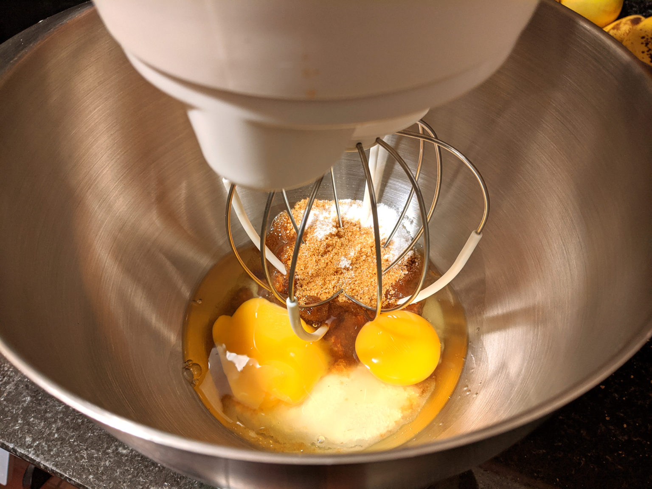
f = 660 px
**Question:** Any idea how wide the raw egg at pixel (267, 355) is? Tell me briefly.
**Answer:** Somewhere near 4.4 cm.

**Question:** gripper aperture needed for the brown sugar at pixel (338, 257)? Tell me briefly.
**Answer:** Somewhere near 6.9 cm.

**Question:** Not the pixel distance, the real one: how far is the brown sugar at pixel (338, 257) from the raw egg at pixel (267, 355)? Tell me briefly.
**Answer:** ~6.5 cm

